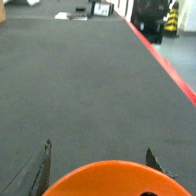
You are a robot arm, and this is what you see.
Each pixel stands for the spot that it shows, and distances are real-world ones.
Operator: distance between pixel <3, 146> and pixel <118, 95>?
Robot: About 33.6 centimeters
Operator: distance between pixel <70, 108> and pixel <160, 186>?
Robot: About 48.8 centimeters
Operator: distance between pixel <46, 175> and pixel <155, 83>?
Robot: About 65.4 centimeters
Operator: What's farther from the viewpoint: pixel <110, 46> or pixel <155, 83>?
Robot: Pixel <110, 46>
Operator: closer to camera: pixel <70, 108> or pixel <46, 175>?
Robot: Pixel <46, 175>
